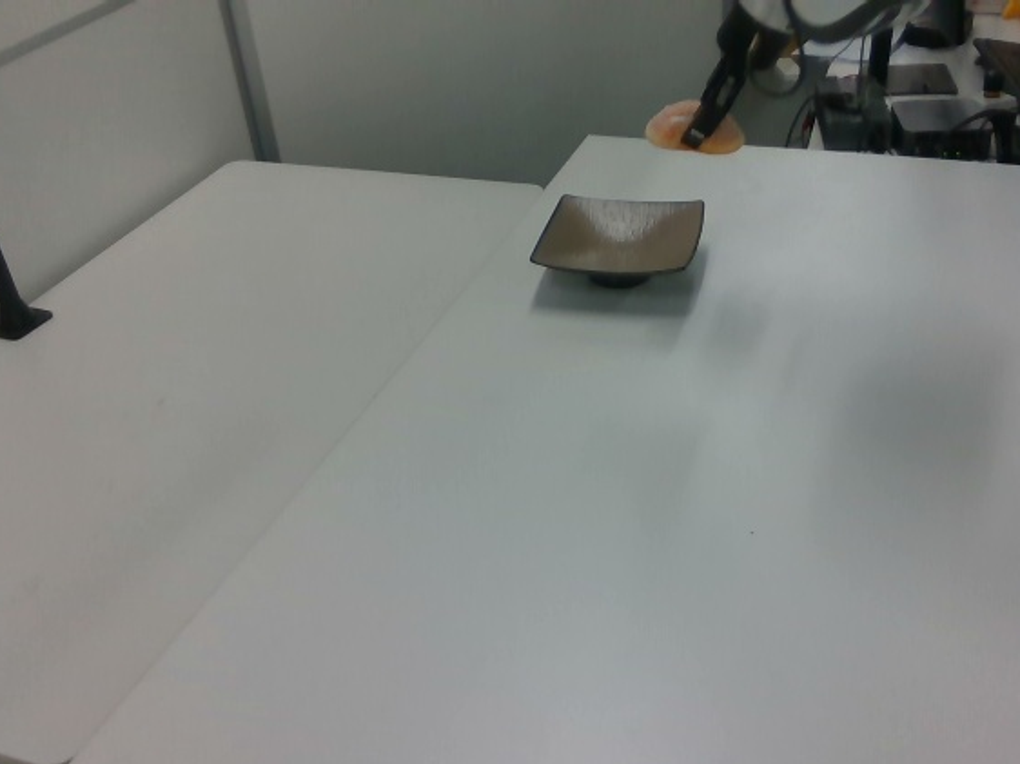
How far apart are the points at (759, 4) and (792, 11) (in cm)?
11.4
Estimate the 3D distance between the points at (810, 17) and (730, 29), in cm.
18.0
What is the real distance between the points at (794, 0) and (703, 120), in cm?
23.6
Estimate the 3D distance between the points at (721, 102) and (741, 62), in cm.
4.7
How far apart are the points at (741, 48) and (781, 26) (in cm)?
5.0
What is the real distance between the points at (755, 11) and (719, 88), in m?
0.097
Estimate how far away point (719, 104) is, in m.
1.230
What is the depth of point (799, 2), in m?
1.045
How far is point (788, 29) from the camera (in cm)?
118.0
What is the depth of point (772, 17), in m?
1.168
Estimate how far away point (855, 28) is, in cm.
103.5
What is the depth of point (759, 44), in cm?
120.0
